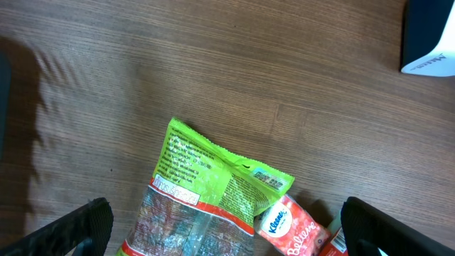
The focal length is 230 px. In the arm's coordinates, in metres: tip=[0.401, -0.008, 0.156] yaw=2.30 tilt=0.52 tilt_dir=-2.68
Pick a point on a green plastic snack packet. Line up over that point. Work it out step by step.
Green plastic snack packet: at (206, 185)
Going straight down, the gripper lands at: (206, 168)
Error right in the picture: about -0.001 m
Error up in the picture: about -0.016 m
Picture right, in the arm's axes = (cos(yaw), sin(yaw)) = (cos(2.30), sin(2.30)) = (-0.666, 0.746)
Picture up, in the arm's axes = (-sin(yaw), cos(yaw)) = (-0.746, -0.666)
Move = error right * picture right + error up * picture up = -0.001 * (-0.666, 0.746) + (-0.016) * (-0.746, -0.666) = (0.013, 0.010) m
New position = tip + move = (0.401, -0.008) + (0.013, 0.010) = (0.414, 0.002) m
Length of the move = sqrt(0.013^2 + 0.010^2) = 0.016 m
Lined up to begin with (within 0.02 m)? 0.016 < 0.02, so yes
